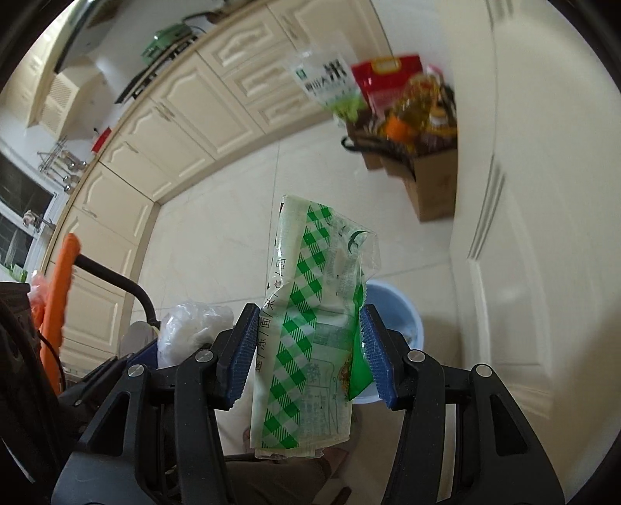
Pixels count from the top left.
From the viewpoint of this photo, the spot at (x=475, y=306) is 14.0 inches away.
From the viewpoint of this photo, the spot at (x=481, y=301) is 13.4 inches away.
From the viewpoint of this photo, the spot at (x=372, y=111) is 30.0 inches away.
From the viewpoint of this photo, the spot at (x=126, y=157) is 49.1 inches away.
